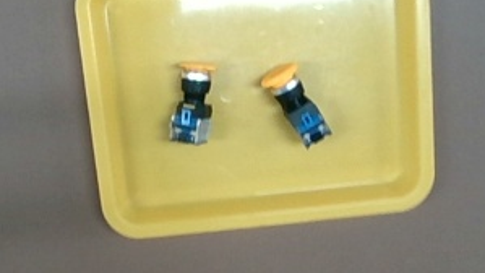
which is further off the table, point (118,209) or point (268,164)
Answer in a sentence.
It's point (118,209).

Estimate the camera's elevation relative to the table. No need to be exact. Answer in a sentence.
The camera is at 63 cm.

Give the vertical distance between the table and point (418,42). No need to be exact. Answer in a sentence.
It's 2 cm up.

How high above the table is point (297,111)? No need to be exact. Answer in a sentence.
It's 4 cm up.

